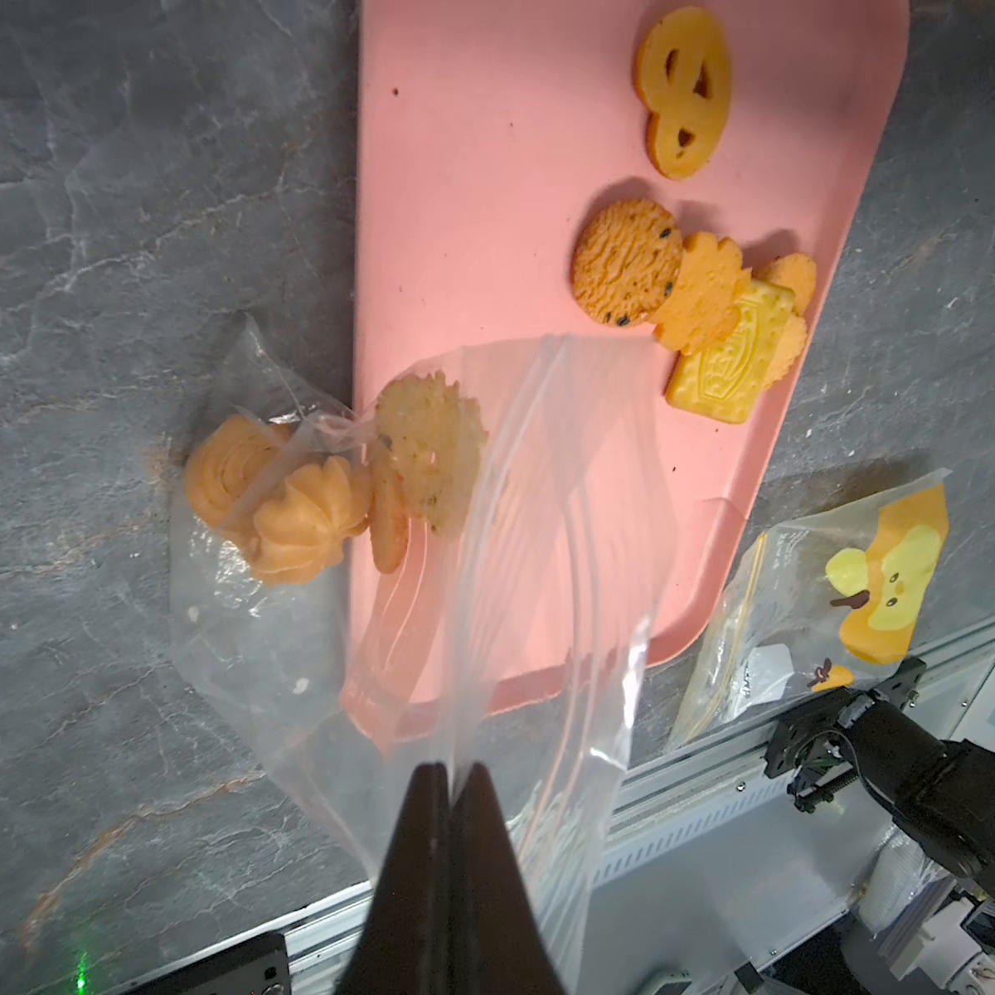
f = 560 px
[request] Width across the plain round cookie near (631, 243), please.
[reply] roughly 4.1 centimeters
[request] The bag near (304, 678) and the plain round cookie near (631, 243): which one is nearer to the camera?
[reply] the plain round cookie
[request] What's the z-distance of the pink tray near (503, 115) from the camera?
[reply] roughly 17.6 centimeters
